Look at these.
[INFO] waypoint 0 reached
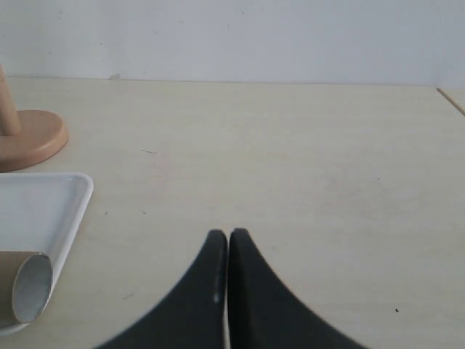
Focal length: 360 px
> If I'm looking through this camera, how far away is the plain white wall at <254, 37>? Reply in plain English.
Close to 62.1 cm.
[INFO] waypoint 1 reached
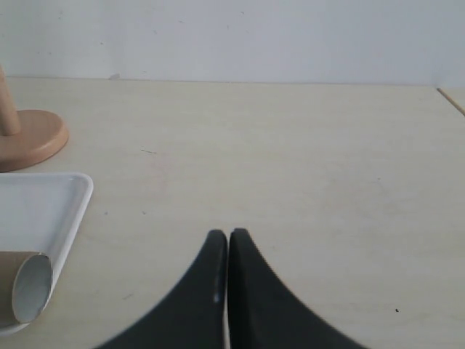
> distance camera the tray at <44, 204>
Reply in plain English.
It's roughly 38.8 cm from the lens.
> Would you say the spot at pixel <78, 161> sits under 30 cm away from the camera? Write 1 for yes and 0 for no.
0
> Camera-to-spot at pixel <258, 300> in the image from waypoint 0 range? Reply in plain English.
7.6 cm or so.
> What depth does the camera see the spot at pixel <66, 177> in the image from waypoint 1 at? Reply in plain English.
Depth: 41.8 cm.
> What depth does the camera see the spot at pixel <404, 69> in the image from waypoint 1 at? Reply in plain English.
65.4 cm or so.
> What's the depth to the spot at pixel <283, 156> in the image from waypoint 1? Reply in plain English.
Approximately 47.2 cm.
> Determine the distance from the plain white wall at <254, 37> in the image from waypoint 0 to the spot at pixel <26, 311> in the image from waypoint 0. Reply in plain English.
I'd say 51.9 cm.
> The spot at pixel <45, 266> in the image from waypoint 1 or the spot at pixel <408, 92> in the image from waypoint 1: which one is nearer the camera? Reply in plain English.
The spot at pixel <45, 266> in the image from waypoint 1 is nearer.
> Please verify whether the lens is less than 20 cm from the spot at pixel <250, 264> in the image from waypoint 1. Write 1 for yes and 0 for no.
1
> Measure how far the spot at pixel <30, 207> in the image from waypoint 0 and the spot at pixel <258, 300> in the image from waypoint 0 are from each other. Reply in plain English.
It comes to 37.8 cm.
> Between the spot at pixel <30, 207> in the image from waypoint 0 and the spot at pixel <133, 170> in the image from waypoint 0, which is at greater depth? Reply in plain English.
The spot at pixel <133, 170> in the image from waypoint 0, I'd say.
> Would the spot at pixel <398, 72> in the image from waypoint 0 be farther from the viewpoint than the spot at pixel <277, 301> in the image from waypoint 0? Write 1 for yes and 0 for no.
1
